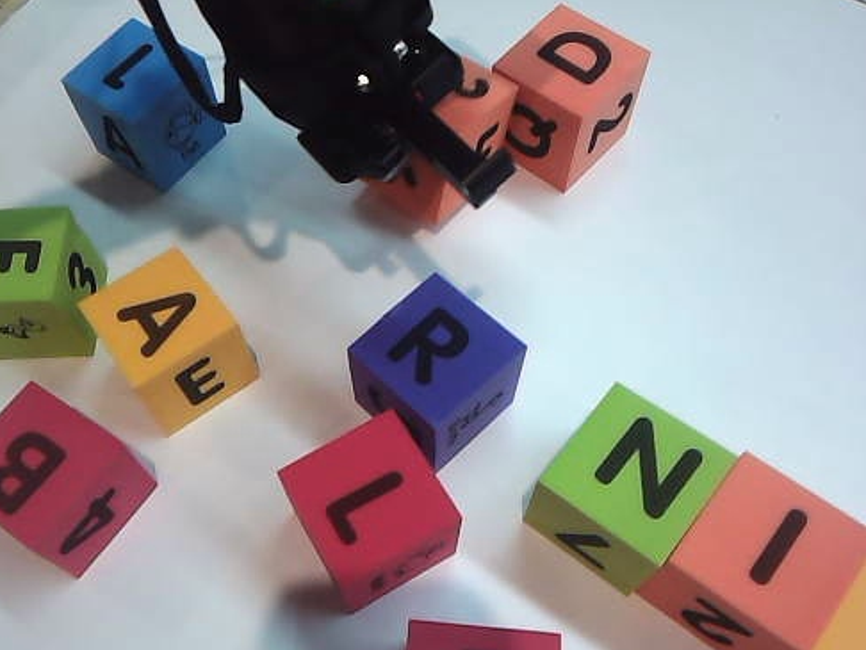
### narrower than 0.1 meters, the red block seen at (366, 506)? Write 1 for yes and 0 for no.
1

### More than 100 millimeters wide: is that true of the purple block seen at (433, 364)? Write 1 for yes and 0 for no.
0

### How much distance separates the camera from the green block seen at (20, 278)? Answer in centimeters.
34.9 centimeters

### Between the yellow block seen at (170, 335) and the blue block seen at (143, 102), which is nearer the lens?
the yellow block

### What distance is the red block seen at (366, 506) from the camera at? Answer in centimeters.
29.4 centimeters

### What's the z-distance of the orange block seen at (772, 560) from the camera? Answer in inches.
10.7 inches

